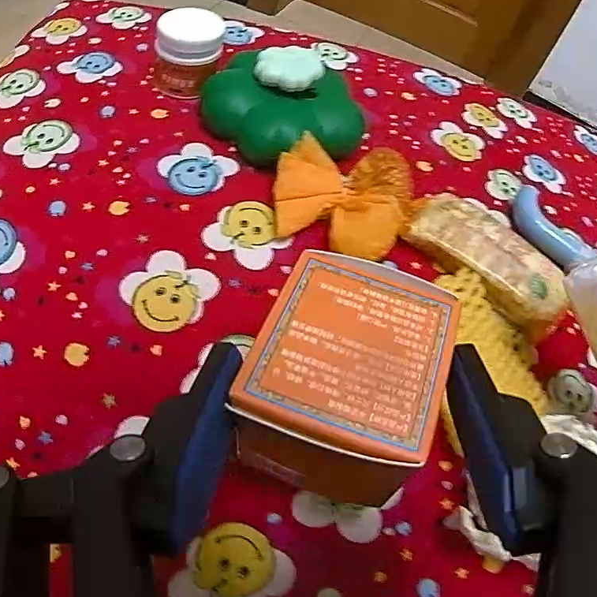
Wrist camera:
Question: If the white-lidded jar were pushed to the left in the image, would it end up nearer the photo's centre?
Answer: no

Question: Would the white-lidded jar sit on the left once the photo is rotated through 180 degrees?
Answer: no

